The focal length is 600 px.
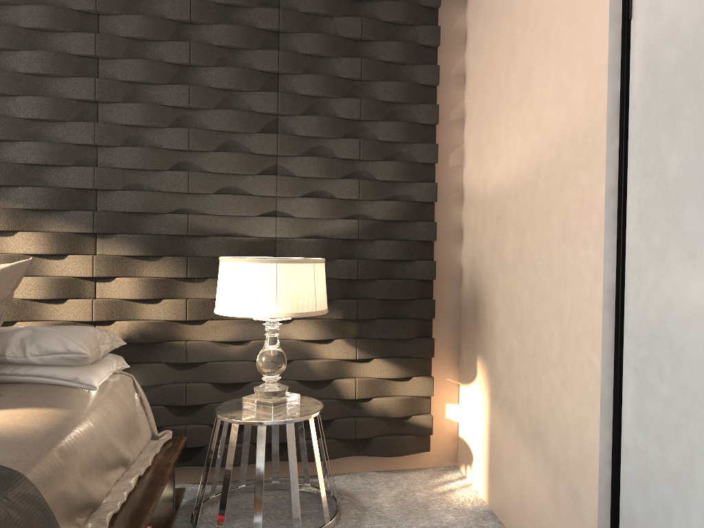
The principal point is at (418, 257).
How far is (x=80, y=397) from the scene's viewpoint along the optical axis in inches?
86.8

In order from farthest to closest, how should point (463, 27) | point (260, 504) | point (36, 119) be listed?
point (463, 27) → point (36, 119) → point (260, 504)

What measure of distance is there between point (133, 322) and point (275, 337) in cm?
74

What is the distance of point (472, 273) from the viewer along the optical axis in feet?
9.89

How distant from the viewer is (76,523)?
181 centimetres

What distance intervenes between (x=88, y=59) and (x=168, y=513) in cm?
202

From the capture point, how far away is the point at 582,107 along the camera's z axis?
6.29 feet

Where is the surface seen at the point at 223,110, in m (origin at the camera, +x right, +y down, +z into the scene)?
(-0.92, -0.69, 2.84)

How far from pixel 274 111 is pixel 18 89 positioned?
1096 millimetres

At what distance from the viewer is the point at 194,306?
9.28 feet

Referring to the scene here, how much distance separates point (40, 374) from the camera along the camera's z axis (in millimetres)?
2272

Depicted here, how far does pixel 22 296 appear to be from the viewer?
267 centimetres

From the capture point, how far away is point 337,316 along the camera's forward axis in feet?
9.84

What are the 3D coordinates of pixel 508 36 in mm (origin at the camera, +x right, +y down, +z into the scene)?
(384, -942, 2574)

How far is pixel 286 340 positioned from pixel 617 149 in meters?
1.84

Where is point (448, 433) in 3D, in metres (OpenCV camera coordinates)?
(0.16, 0.93, 3.22)

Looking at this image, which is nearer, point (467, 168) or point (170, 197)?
point (170, 197)

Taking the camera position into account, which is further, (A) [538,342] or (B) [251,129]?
(B) [251,129]

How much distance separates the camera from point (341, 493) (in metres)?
2.83

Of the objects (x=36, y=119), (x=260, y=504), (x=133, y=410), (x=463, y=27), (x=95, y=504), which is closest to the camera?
(x=95, y=504)

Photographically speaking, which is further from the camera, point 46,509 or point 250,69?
point 250,69

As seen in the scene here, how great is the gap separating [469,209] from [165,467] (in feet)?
5.90

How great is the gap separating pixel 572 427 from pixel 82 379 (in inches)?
71.3
